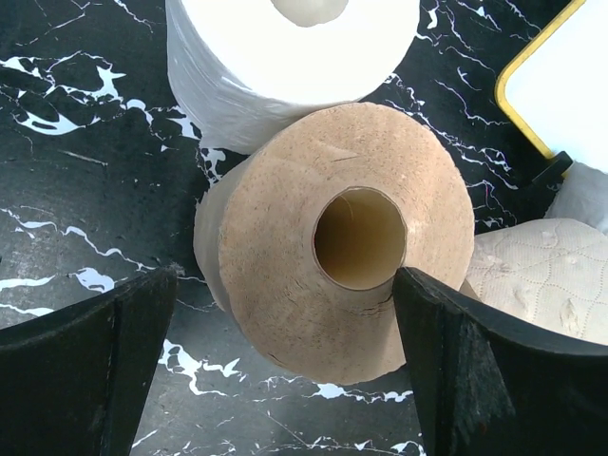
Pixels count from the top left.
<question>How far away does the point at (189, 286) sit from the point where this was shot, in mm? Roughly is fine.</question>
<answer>around 226 mm</answer>
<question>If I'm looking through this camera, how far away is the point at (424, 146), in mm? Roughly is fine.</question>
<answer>around 152 mm</answer>
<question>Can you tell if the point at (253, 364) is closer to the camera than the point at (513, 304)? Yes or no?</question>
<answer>no</answer>
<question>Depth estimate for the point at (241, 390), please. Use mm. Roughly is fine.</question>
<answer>around 237 mm</answer>
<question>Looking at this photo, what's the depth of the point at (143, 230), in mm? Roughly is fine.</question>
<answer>around 217 mm</answer>
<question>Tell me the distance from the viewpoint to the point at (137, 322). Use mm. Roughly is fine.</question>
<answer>around 111 mm</answer>
